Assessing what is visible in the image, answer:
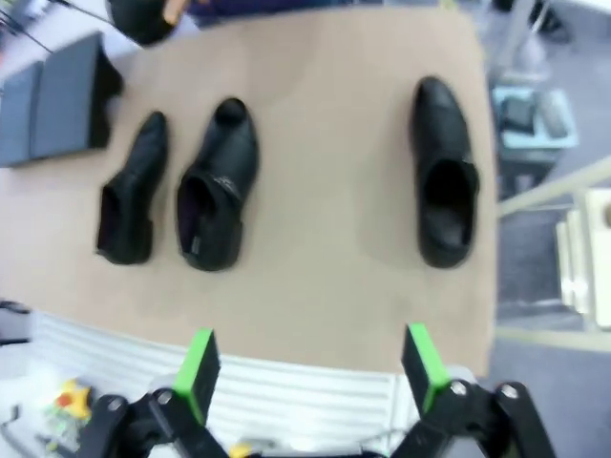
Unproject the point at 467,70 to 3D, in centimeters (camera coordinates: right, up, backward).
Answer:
(25.4, 26.1, -46.0)

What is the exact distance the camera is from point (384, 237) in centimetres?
46.2

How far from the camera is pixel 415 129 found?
42.6 centimetres

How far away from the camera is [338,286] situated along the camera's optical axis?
1.536ft

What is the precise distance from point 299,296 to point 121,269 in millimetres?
327

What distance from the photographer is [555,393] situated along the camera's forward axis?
3.537 feet

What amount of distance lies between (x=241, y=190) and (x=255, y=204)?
0.152 feet

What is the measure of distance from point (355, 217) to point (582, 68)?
1747 mm

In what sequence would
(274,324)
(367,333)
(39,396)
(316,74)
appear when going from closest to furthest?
(367,333), (274,324), (316,74), (39,396)

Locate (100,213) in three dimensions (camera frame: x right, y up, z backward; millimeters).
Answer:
(-323, 37, -483)

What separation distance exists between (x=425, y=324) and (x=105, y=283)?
1.781ft

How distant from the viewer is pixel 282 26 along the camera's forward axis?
541 millimetres

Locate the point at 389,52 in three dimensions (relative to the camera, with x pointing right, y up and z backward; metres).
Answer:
(0.136, 0.296, -0.492)

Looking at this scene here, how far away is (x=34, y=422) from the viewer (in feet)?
2.009

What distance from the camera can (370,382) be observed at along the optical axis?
565 millimetres

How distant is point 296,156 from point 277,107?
93 millimetres

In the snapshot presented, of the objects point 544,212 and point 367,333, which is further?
point 544,212

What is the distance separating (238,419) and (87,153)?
62.5 cm

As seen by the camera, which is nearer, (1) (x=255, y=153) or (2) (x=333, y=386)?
(1) (x=255, y=153)

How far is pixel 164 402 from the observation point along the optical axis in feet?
0.301

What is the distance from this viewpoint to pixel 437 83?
43.1 cm

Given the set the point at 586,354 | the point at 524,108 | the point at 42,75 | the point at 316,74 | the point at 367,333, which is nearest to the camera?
the point at 367,333

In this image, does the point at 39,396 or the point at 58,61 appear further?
the point at 39,396
